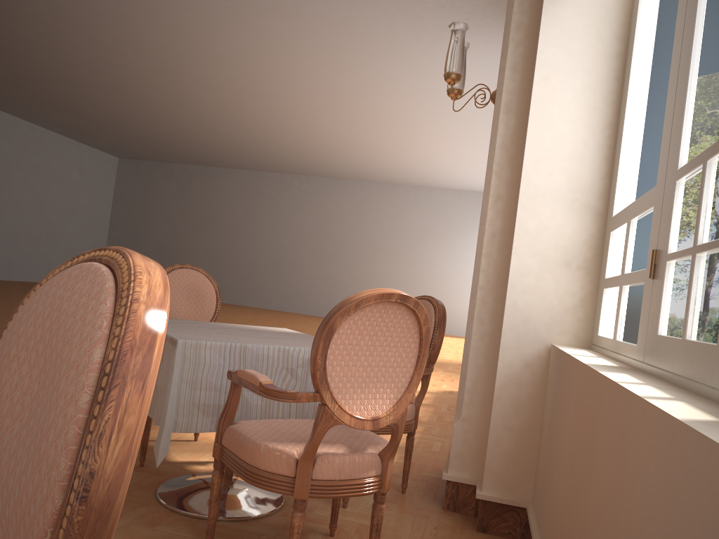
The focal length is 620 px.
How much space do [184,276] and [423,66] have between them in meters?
6.06

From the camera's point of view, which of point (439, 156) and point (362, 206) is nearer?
point (439, 156)

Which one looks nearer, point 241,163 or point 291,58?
point 291,58

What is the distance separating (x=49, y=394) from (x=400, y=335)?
125cm

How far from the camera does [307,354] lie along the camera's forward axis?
7.50ft

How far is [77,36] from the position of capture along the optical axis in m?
8.93

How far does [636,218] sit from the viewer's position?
1986 mm

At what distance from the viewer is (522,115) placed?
2.75 m

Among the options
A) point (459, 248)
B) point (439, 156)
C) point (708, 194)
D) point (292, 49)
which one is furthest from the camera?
point (459, 248)

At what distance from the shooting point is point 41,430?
0.66m

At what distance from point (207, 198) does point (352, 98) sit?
9584 millimetres

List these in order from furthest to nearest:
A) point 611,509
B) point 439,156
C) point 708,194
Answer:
point 439,156, point 708,194, point 611,509

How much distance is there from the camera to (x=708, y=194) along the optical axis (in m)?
1.32

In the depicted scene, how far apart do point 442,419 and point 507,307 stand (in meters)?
2.49

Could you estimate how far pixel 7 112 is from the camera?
14.8 m

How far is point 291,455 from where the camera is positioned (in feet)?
5.85

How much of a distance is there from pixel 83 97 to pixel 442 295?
9.94 m

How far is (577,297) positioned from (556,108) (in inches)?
30.5

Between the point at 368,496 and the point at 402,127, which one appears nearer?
the point at 368,496

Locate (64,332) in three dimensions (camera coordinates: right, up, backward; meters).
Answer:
(-0.33, -0.06, -0.70)

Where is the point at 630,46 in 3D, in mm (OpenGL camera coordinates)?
(1062, 905, -2444)

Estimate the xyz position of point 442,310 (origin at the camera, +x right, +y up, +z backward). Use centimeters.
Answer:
(40, -16, -297)

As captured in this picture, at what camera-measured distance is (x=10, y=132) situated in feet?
49.3
